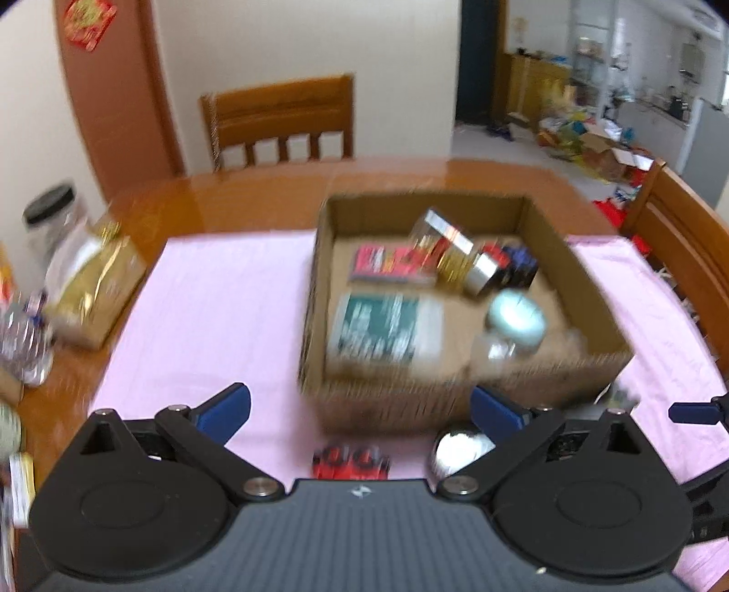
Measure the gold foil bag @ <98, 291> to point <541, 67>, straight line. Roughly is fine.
158 inches.
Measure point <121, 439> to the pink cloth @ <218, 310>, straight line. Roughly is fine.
12 inches.
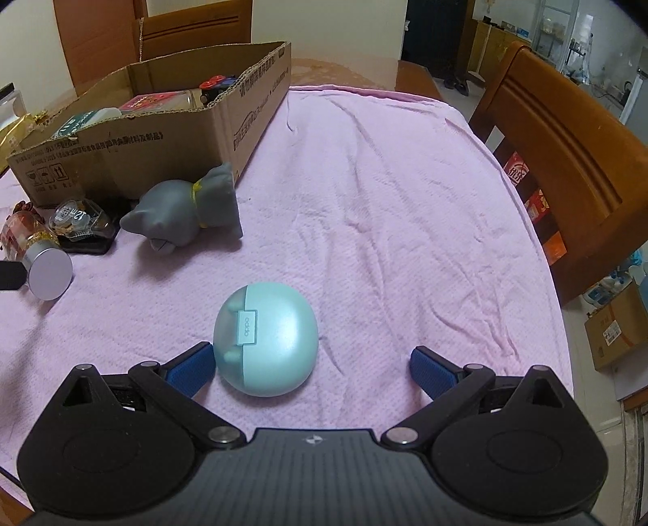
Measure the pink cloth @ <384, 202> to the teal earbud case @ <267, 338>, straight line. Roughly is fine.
5 inches.
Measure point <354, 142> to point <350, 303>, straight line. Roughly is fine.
7 inches.
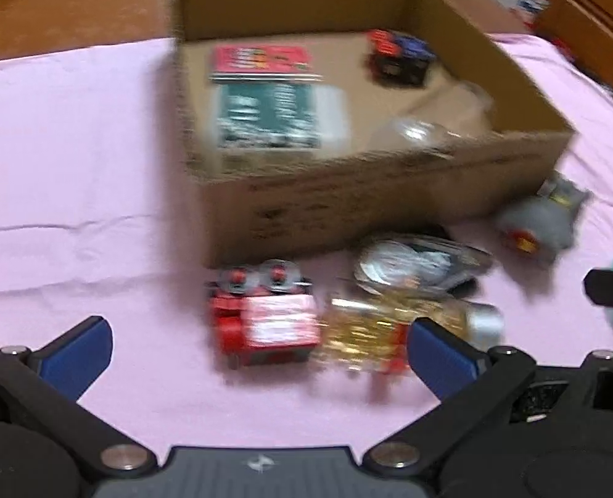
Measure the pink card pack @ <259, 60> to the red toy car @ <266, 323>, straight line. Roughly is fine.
9 inches.
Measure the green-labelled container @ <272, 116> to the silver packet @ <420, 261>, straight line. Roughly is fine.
5 inches.
